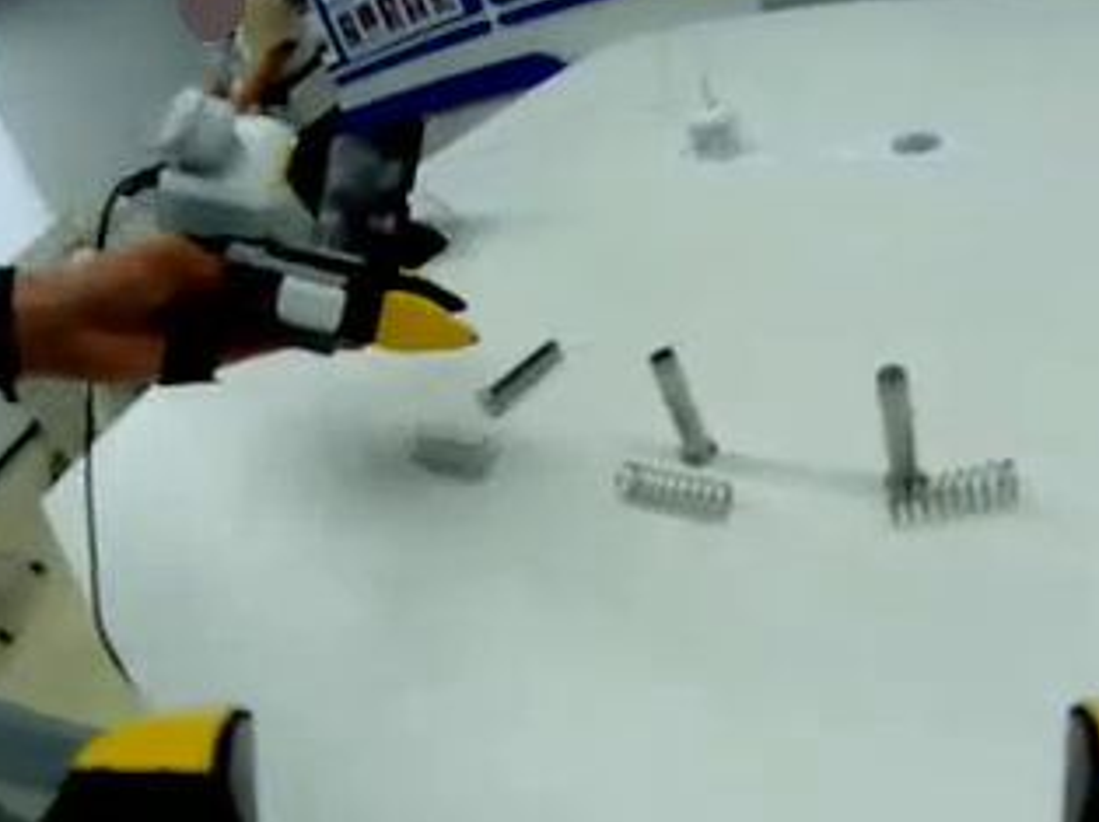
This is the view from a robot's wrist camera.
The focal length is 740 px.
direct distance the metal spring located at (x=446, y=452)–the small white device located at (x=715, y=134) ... 35.2 cm
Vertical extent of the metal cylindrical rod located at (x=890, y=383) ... 5.6 cm
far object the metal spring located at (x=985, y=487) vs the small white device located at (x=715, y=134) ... The small white device
